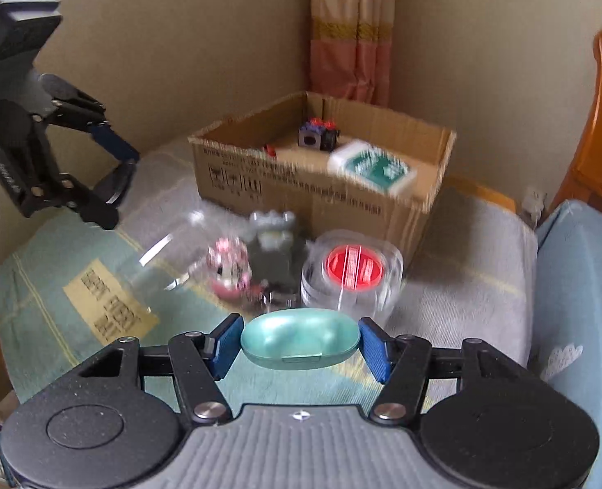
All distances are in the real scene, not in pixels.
Q: What is the direct line distance between the point at (329, 131) and the point at (208, 383)?
A: Around 404 millimetres, point to point.
Q: Which is more close to camera, the point at (478, 90) or the teal oval case? Not visible? Then just say "unknown".
A: That would be the teal oval case.
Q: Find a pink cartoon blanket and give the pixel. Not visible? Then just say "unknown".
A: unknown
